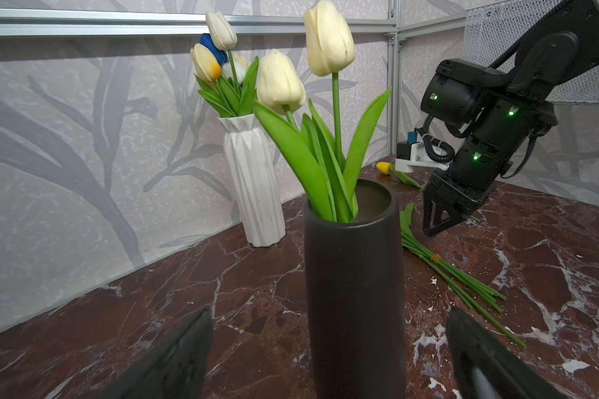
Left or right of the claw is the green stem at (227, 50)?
left

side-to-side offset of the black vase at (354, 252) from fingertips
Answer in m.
right by 0.018

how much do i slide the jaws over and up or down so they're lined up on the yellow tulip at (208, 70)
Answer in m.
left by 0.166; up by 0.075

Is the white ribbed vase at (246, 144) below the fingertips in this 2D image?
no

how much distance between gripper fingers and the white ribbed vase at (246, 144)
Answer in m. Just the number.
0.355

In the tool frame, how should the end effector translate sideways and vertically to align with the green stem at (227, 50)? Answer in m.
left by 0.148; up by 0.100

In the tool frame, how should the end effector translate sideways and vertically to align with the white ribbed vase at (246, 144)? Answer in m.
left by 0.134; down by 0.031

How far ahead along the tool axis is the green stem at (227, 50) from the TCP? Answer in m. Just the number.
0.349

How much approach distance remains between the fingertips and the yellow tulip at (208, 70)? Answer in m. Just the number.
0.312

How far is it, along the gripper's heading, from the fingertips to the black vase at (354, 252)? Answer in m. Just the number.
0.055

